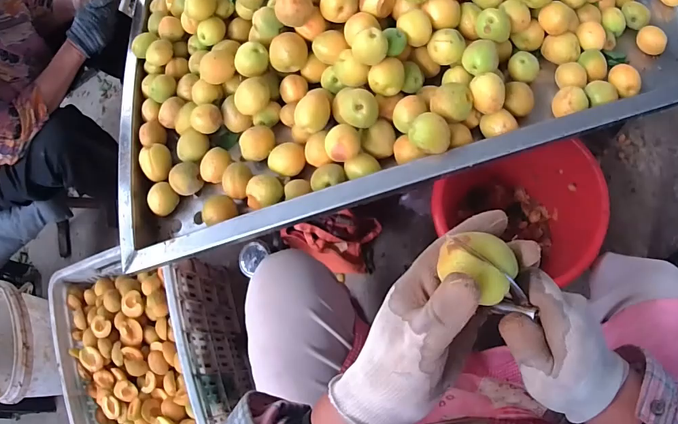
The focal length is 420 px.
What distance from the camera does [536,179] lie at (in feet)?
2.589

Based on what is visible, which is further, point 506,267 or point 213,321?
point 213,321

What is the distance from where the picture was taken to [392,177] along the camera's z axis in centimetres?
46.1

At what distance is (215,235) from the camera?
0.483 metres

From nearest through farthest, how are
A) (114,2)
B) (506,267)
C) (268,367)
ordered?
(506,267), (268,367), (114,2)

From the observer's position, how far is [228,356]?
2.653 ft

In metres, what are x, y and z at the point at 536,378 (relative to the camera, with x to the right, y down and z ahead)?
(0.122, 0.108, 0.229)

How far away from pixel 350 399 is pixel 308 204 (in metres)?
0.260

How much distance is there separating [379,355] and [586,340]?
130 millimetres

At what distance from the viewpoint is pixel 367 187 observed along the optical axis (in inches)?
18.29

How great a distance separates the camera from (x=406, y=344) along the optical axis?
0.744 feet

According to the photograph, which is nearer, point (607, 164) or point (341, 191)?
point (341, 191)

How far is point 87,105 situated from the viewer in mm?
1269

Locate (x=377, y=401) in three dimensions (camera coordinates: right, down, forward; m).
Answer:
(0.021, 0.115, 0.236)

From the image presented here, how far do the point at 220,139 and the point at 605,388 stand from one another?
55.5 cm

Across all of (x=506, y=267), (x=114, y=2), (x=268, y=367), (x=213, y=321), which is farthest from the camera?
(x=213, y=321)

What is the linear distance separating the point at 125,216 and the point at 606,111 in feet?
2.147

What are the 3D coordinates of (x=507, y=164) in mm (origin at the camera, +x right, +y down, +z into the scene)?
(342, -96, 799)

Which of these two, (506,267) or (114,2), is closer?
(506,267)

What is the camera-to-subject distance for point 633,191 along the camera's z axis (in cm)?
80.7

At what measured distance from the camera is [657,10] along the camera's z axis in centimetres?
51.4

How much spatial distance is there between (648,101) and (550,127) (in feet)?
0.543

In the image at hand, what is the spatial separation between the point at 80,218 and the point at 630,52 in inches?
55.67
